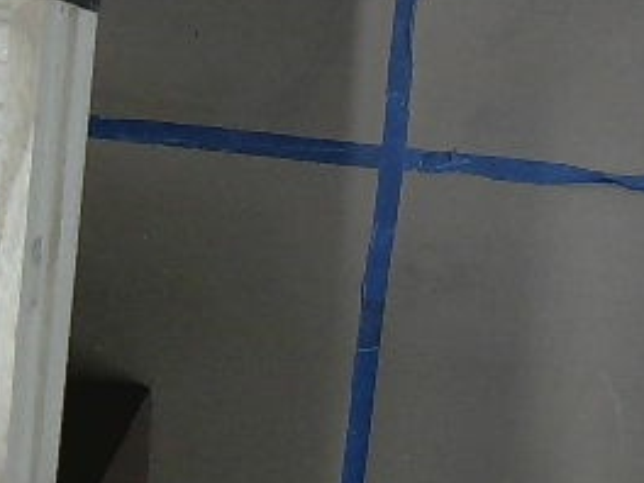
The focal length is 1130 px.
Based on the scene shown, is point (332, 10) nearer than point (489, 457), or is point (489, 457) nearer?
point (332, 10)

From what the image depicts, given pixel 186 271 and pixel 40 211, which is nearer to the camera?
pixel 40 211

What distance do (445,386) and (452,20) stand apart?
0.16 m

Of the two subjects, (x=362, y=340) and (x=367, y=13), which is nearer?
(x=367, y=13)

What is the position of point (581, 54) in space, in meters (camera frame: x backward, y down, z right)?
(-0.461, -0.078, 0.108)

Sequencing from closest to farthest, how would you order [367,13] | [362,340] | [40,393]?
[40,393], [367,13], [362,340]

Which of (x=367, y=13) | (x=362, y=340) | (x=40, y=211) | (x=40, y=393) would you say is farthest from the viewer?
(x=362, y=340)

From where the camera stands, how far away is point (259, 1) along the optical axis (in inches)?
18.15

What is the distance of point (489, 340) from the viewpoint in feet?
1.60

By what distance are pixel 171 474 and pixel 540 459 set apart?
0.535ft

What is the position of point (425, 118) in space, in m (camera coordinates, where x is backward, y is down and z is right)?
(-0.469, -0.052, 0.043)

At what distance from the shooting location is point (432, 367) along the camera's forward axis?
0.49 meters

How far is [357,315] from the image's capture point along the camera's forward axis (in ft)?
1.60

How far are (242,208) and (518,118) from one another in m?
0.12

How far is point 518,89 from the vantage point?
1.526 feet

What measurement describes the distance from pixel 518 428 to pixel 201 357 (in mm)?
142

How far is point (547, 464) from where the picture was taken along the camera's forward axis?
0.50 m

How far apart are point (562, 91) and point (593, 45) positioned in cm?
2.3

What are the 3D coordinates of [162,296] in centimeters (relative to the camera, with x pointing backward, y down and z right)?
(-48.9, 2.3, -6.8)

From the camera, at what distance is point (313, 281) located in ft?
1.59

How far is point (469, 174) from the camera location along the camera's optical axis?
47.4cm

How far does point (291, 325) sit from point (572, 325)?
122 millimetres

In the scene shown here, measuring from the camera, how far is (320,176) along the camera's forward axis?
47.6 cm
